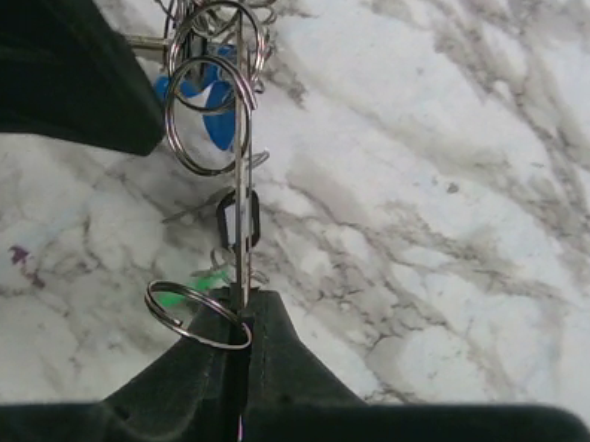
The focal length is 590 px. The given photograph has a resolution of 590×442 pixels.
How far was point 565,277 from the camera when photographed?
371 mm

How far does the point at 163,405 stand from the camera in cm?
7.5

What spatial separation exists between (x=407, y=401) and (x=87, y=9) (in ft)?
0.92

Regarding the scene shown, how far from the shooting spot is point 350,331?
0.32 metres

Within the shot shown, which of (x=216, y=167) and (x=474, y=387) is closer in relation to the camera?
(x=216, y=167)

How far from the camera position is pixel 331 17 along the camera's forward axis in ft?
1.15

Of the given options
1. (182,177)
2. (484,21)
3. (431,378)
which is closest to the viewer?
(182,177)

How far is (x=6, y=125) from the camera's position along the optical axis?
123mm

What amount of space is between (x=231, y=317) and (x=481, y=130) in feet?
0.96

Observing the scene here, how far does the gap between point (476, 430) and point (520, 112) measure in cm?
38.4

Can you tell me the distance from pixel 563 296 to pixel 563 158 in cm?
9.0

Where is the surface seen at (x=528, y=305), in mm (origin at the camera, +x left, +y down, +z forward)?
(-142, 52, 360)

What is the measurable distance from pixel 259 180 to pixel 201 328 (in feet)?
0.70

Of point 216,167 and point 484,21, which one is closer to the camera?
point 216,167

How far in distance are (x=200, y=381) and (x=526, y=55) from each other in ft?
1.22

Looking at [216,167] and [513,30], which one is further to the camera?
[513,30]

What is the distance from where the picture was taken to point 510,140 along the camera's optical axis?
1.233 ft

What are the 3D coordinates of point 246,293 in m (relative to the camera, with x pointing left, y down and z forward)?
(0.011, 0.017, 0.136)

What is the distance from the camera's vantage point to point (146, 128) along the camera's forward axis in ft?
0.43

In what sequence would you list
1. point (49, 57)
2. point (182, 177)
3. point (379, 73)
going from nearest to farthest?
1. point (49, 57)
2. point (182, 177)
3. point (379, 73)

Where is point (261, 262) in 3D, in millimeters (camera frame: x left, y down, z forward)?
(18, 22, 314)

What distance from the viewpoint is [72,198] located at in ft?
0.95

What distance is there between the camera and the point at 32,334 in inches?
10.83
